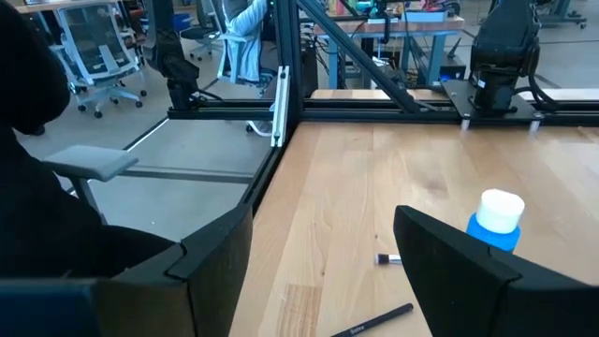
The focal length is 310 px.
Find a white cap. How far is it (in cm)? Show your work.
Position in the image: (500, 211)
Opposite edges: (494, 231), (505, 192)
Size in the image = √((505 - 494)² + (231 - 192)²) = 41 px
True size ≈ 2.9 cm
Depth = focal length × true size / size in the image = 310 × 2.9 / 41 = 21.9 cm
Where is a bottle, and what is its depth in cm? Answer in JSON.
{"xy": [493, 227], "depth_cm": 22.0}
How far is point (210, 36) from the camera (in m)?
4.23
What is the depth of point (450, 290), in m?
0.07
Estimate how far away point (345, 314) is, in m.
0.26
